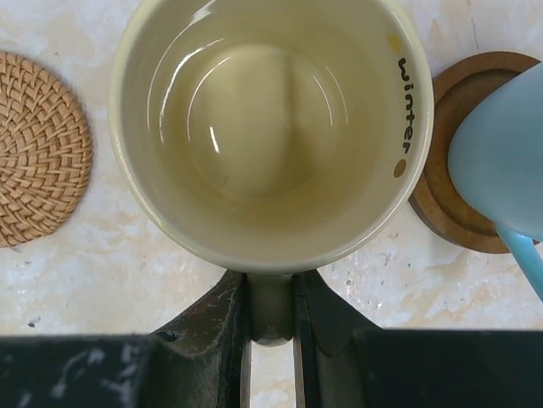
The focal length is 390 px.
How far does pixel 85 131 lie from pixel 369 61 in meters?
0.146

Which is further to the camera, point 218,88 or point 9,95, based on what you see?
point 9,95

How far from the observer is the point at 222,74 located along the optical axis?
0.141 meters

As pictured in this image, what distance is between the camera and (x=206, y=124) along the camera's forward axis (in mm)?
142

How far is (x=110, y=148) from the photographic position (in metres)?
0.203

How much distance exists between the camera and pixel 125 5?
0.660ft

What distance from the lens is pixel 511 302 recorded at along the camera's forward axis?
222mm

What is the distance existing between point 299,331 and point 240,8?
0.094 m

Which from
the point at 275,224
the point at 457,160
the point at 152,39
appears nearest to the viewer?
the point at 152,39

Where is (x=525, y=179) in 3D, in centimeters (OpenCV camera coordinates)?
(9.3, -0.9, 13.9)

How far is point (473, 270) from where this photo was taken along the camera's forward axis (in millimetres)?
220

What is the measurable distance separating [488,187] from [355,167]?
0.260ft

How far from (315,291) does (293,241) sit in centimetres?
1.9

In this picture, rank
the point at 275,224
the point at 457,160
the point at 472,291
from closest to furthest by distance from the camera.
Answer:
the point at 275,224 → the point at 457,160 → the point at 472,291

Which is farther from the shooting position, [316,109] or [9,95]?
[9,95]

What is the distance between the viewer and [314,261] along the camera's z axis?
0.106 meters

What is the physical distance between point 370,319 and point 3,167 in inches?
8.02

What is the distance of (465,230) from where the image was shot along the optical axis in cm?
20.9

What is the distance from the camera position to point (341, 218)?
0.117 meters

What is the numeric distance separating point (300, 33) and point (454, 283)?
0.165 metres

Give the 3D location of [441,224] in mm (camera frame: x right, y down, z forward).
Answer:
(91, 11, 208)

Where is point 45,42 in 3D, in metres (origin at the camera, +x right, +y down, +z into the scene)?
(-0.112, -0.080, 0.199)

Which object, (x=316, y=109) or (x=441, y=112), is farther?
(x=441, y=112)
